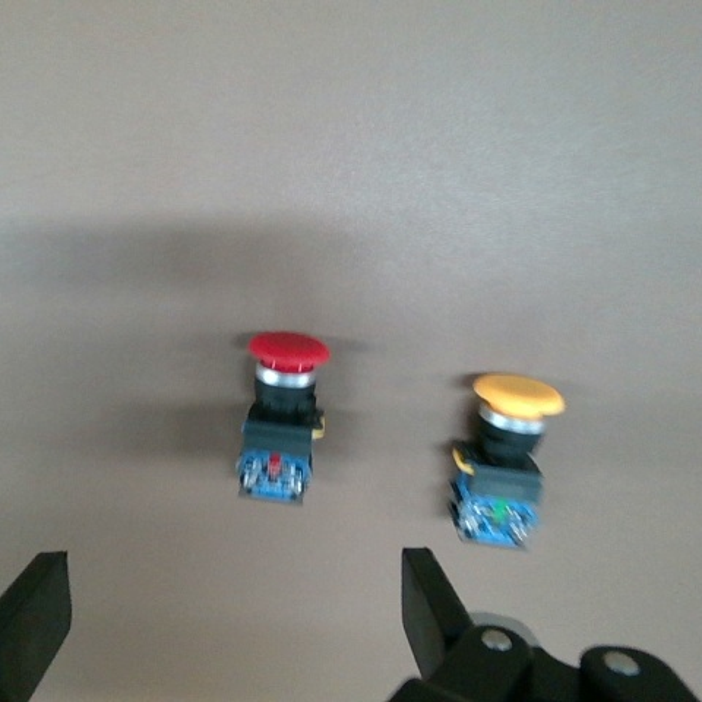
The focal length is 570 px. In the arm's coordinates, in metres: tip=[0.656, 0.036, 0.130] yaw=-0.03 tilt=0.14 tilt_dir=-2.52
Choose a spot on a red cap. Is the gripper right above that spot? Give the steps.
Red cap: at (287, 351)
Where the gripper would land: (271, 437)
Error right in the picture ≈ 0.008 m
Error up in the picture ≈ 0.039 m
Picture right, in the arm's axes = (cos(yaw), sin(yaw)) = (cos(-0.03), sin(-0.03)) = (1.000, -0.030)
Picture up, in the arm's axes = (-sin(yaw), cos(yaw)) = (0.030, 1.000)
Move = error right · picture right + error up · picture up = 0.008 · (1.000, -0.030) + 0.039 · (0.030, 1.000) = (0.009, 0.039) m
Goal = tip + move = (0.656, 0.036) + (0.009, 0.039) = (0.665, 0.075) m
Distance to move = √(0.009² + 0.039²) = 0.040 m
Lined up (within 0.02 m)? 0.040 ≥ 0.02, so no
